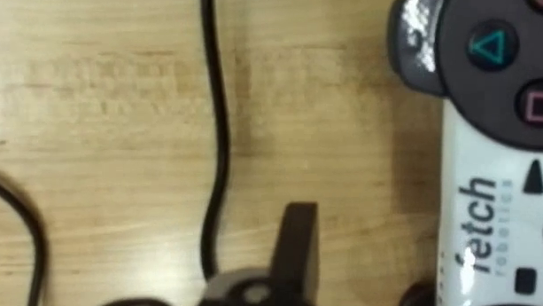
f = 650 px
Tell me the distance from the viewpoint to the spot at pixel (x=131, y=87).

19.9 centimetres

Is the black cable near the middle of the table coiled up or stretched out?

It is stretched out with a slight bend.

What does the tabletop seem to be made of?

Light-coloured wood

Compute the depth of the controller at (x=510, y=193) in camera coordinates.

14.4 centimetres

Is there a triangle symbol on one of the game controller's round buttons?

Yes, one of the round buttons has a triangle on it.

